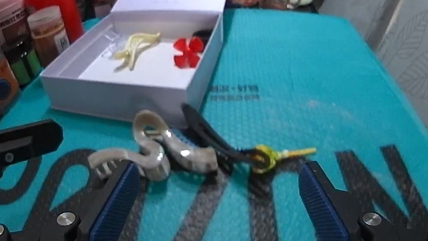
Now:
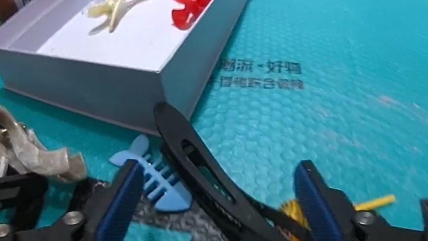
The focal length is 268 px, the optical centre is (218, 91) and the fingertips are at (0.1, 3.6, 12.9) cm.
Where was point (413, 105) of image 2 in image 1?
[331, 104]
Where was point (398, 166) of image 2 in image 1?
[318, 136]
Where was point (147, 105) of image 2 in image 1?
[172, 110]
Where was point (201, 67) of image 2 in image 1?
[199, 92]
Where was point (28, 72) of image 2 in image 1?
[75, 94]
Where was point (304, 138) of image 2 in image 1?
[260, 123]
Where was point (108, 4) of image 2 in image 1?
[128, 51]
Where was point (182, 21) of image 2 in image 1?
[181, 63]
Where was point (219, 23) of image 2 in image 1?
[208, 64]
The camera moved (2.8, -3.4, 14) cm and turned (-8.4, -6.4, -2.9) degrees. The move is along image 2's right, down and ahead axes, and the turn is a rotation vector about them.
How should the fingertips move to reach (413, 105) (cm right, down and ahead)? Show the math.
Match in image 1: (331, 104)
Lens distortion: too large to triangulate
Depth ≈ 17.7 cm
Right of the camera ≈ 15.9 cm
Down from the camera ≈ 1.1 cm
From the fingertips = (right, down, depth) − fingertips = (15.9, 1.1, 17.7) − (0.1, 3.6, 12.9) = (15.8, -2.5, 4.8) cm
Is that point where the fingertips would close? no
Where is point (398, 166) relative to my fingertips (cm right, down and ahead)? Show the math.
Match in image 1: (318, 136)
Lens distortion: too large to triangulate
Depth ≈ 14.5 cm
Right of the camera ≈ 12.0 cm
Down from the camera ≈ 5.0 cm
From the fingertips = (right, down, depth) − fingertips = (12.0, 5.0, 14.5) − (0.1, 3.6, 12.9) = (11.9, 1.4, 1.6) cm
Is that point where the fingertips would close? no
